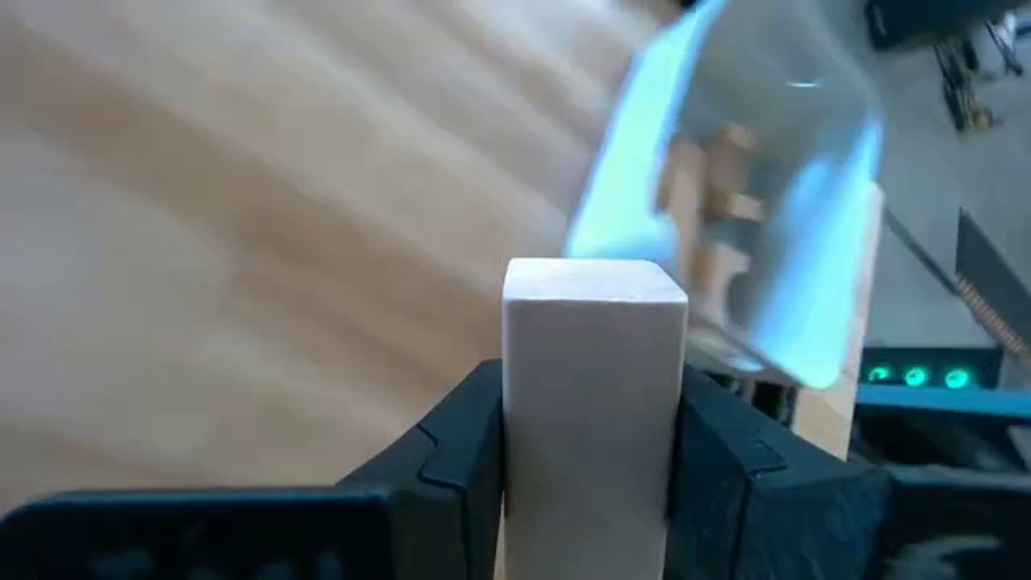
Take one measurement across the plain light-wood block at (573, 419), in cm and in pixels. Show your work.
Actual span ≈ 2.7 cm
Edges: (505, 419), (674, 419)
Apparent span = 674 − 505 = 169 px
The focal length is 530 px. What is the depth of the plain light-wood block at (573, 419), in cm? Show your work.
Depth = focal length × actual span / apparent span = 530 × 2.7 / 169 = 8.5 cm
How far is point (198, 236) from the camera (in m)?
0.192
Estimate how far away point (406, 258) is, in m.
0.237
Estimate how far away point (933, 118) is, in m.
3.082
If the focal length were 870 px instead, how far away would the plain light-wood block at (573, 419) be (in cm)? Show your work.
Depth = focal length × actual span / apparent span = 870 × 2.7 / 169 = 13.9 cm
